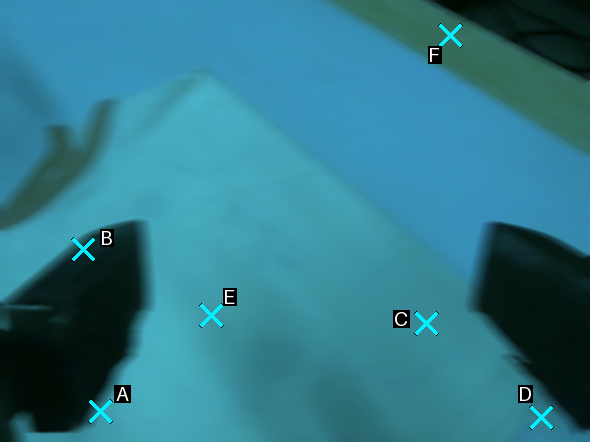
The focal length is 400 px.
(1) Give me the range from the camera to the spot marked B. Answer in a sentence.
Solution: The z-distance from the camera to the spot marked B is 7.7 centimeters.
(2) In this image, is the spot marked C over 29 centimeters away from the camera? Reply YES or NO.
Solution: NO
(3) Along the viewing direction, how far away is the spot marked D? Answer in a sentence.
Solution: The range from the camera to the spot marked D is 17.4 centimeters.
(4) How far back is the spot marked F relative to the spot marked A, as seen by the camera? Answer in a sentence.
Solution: Depth-wise, the spot marked F exceeds the spot marked A by 19.2 centimeters.
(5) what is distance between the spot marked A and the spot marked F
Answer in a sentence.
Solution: The vector from the spot marked A to the spot marked F has a length of 38.3 centimeters.
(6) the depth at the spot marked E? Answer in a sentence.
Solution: The z-distance from the camera to the spot marked E is 19.4 centimeters.
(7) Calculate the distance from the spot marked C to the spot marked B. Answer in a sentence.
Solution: The estimated distance from the spot marked B to the spot marked C is 16.3 centimeters.
